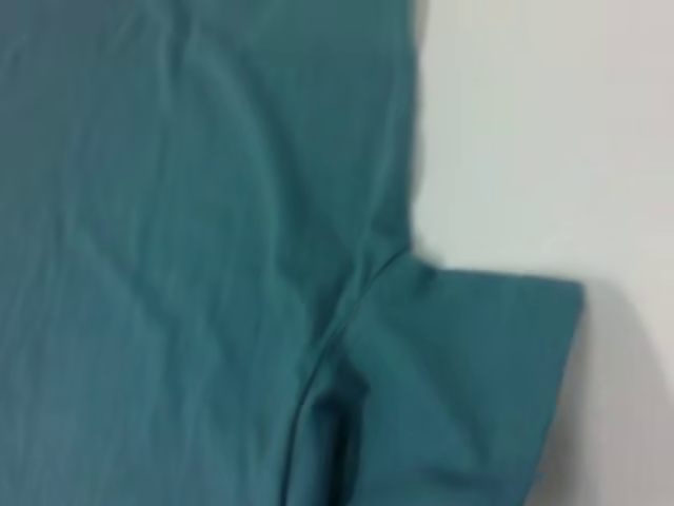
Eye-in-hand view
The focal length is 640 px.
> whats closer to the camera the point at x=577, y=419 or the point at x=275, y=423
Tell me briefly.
That would be the point at x=577, y=419.
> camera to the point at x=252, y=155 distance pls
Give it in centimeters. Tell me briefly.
Looks like 35.3 centimeters.
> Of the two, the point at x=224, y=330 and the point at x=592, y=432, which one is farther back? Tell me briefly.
Looks like the point at x=224, y=330.
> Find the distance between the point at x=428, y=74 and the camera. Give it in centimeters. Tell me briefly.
Looks like 31.2 centimeters.
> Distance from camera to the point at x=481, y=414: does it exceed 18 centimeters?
Yes
